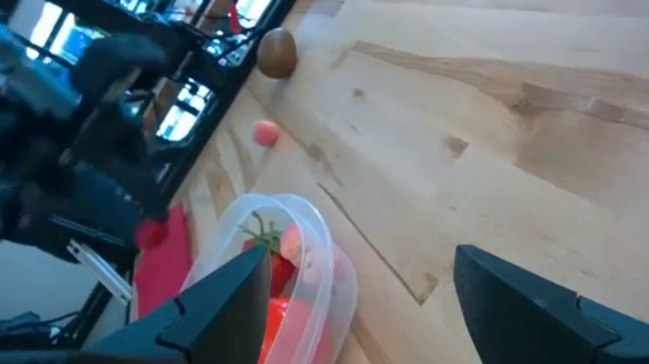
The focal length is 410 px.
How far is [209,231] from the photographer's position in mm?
514

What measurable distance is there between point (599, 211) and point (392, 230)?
0.388ft

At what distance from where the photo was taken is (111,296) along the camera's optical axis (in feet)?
2.53

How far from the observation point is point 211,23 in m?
1.57

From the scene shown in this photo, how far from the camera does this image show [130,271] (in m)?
0.73

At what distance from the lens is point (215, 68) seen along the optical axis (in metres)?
0.69

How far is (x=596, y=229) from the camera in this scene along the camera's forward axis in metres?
0.17

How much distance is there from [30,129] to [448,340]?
276mm

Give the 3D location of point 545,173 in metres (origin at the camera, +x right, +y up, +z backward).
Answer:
(0.107, 0.004, -0.195)

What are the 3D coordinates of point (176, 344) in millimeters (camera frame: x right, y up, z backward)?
(-21, -23, -57)

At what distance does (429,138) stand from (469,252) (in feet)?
0.60

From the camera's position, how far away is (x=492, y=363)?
0.09m

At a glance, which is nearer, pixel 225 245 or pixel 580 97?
pixel 580 97

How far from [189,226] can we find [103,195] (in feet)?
1.03

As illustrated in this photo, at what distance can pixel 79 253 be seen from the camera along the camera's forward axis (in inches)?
27.49

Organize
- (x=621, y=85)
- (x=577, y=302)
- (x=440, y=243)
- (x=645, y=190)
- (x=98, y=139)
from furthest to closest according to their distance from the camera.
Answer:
(x=98, y=139) > (x=440, y=243) > (x=621, y=85) > (x=645, y=190) > (x=577, y=302)

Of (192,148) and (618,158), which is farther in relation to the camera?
(192,148)

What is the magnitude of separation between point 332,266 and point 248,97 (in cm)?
46.4

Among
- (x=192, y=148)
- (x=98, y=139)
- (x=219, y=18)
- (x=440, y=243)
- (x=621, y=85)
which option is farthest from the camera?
(x=219, y=18)

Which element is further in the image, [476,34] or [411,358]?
[476,34]

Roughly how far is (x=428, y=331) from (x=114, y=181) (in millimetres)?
223

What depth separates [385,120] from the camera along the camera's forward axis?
323 millimetres

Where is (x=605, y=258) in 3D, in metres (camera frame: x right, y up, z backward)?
(0.111, -0.030, -0.158)
